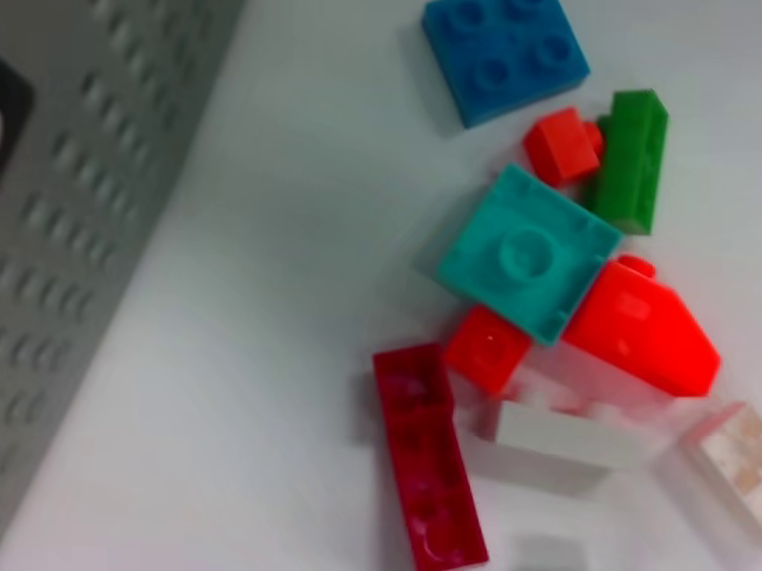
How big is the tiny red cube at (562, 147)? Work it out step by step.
Actual size ≈ 1.7 cm
Endpoints: (530, 162), (600, 132)
Apparent size = √((600 − 530)² + (162 − 132)²) = 76 px
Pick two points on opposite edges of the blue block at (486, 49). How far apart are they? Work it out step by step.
Actual size ≈ 3.1 cm
Endpoints: (441, 68), (566, 19)
Apparent size = √((566 − 441)² + (68 − 19)²) = 134 px
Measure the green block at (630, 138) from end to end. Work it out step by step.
Actual size ≈ 3.2 cm
Endpoints: (617, 226), (638, 91)
Apparent size = √((638 − 617)² + (226 − 91)²) = 137 px
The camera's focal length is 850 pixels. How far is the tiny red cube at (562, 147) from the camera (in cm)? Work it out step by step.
Distance from the camera = focal length × actual size / apparent size = 850 × 1.7 / 76 = 19.0 cm
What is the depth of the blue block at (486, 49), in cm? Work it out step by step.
Distance from the camera = focal length × actual size / apparent size = 850 × 3.1 / 134 = 19.7 cm
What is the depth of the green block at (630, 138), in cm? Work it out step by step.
Distance from the camera = focal length × actual size / apparent size = 850 × 3.2 / 137 = 19.9 cm
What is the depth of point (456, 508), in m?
0.186
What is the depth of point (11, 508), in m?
0.173
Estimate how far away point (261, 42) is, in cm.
21.0
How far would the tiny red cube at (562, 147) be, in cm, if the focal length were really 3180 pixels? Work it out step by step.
Distance from the camera = focal length × actual size / apparent size = 3180 × 1.7 / 76 = 71.1 cm
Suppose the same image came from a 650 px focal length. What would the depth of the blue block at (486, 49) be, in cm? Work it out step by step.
Distance from the camera = focal length × actual size / apparent size = 650 × 3.1 / 134 = 15.0 cm
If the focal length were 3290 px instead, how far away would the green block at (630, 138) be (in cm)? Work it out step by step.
Distance from the camera = focal length × actual size / apparent size = 3290 × 3.2 / 137 = 76.8 cm
